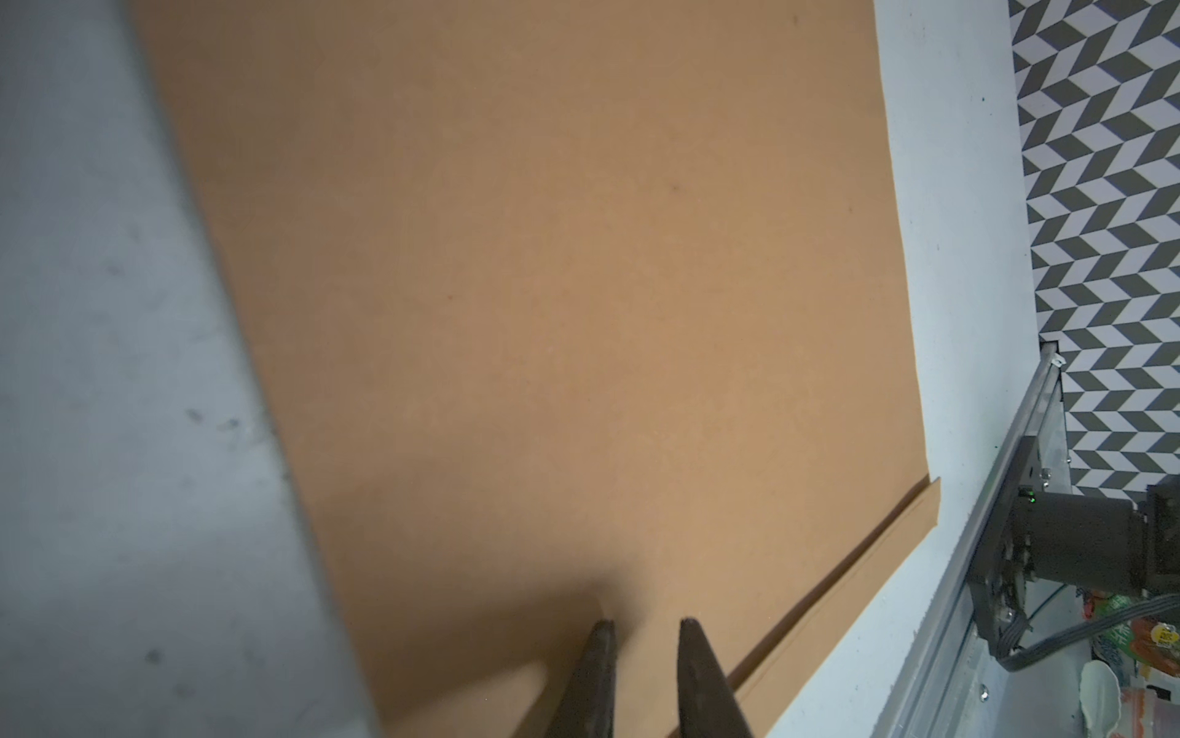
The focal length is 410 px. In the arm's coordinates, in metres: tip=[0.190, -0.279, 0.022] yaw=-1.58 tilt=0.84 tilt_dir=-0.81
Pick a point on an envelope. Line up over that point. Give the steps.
Envelope: pixel (542, 288)
Spot straight below the gripper: (602, 613)
Error right in the image ≈ -0.020 m
Error up in the image ≈ 0.070 m
Image right, in the arm's axes = (cos(yaw), sin(yaw)) = (cos(-1.58), sin(-1.58)) = (-0.009, -1.000)
Image up, in the arm's axes = (-sin(yaw), cos(yaw)) = (1.000, -0.009)
Move = error right · image right + error up · image up = -0.020 · (-0.009, -1.000) + 0.070 · (1.000, -0.009) = (0.070, 0.019) m
Goal = tip + move = (0.190, -0.279) + (0.070, 0.019) = (0.260, -0.260) m
Length of the move = √(0.070² + 0.019²) = 0.073 m
Already lined up (within 0.02 m)? 0.073 ≥ 0.02, so no
